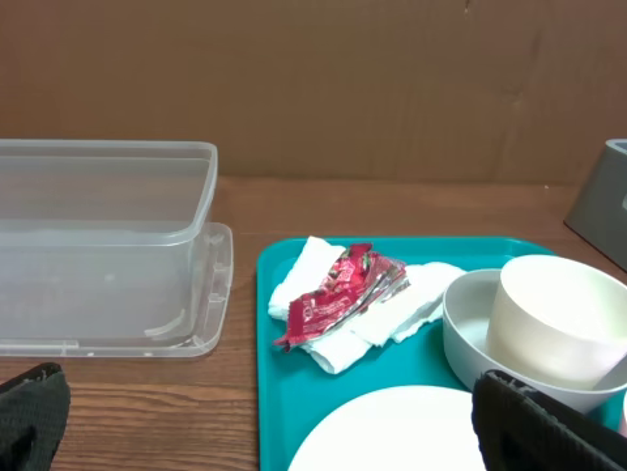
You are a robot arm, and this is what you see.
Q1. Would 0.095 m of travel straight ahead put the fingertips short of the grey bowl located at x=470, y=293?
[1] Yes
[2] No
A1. [1]

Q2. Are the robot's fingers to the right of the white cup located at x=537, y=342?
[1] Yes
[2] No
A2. [2]

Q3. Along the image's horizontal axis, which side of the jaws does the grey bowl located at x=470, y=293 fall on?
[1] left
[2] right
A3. [2]

